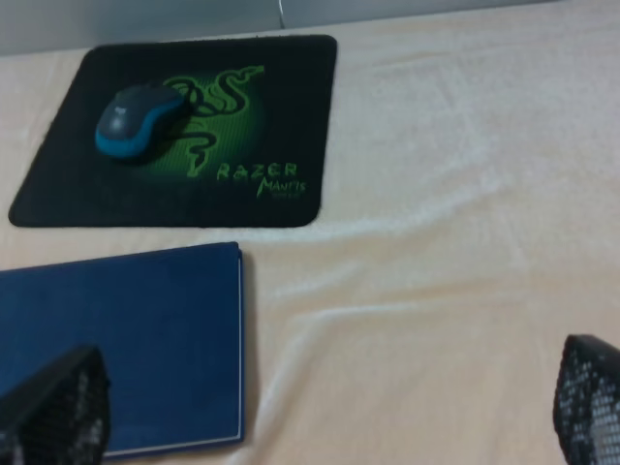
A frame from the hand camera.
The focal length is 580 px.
Not the pixel distance, the real one: how far is the spot at <45, 356> from the mouse at <139, 118> in cm? Reply in plain English.
A straight line from the spot at <45, 356> to the mouse at <139, 118> would be 23.2 centimeters long.

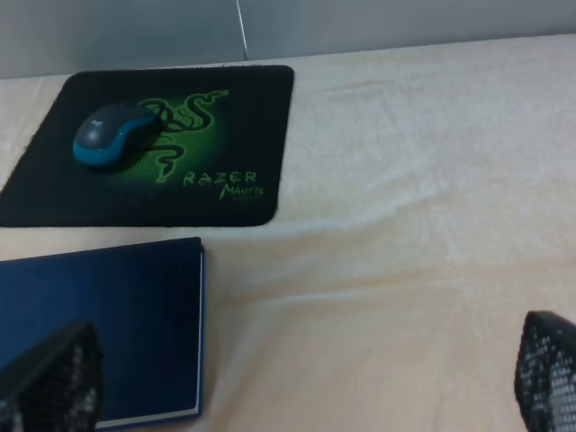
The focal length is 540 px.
Not the pixel distance, the real one: how far is the spot at <538, 195> from the teal-and-grey mouse at <112, 135> in cm? Reply in plain English.
A straight line from the spot at <538, 195> to the teal-and-grey mouse at <112, 135> would be 40.9 centimeters long.

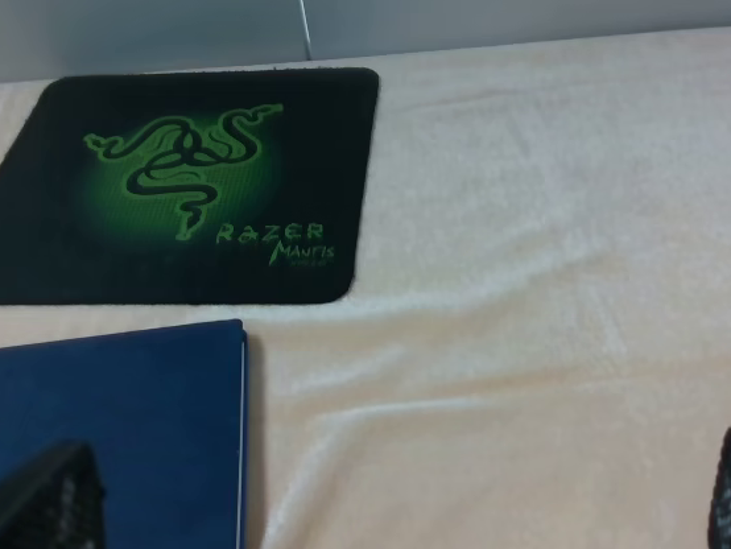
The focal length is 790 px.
Not the pixel distance, the real one: how far is the spot at <29, 323> from the spot at <16, 28> in cm? Reply in plain English.
A straight line from the spot at <29, 323> to the spot at <16, 28> would be 30.4 centimeters long.

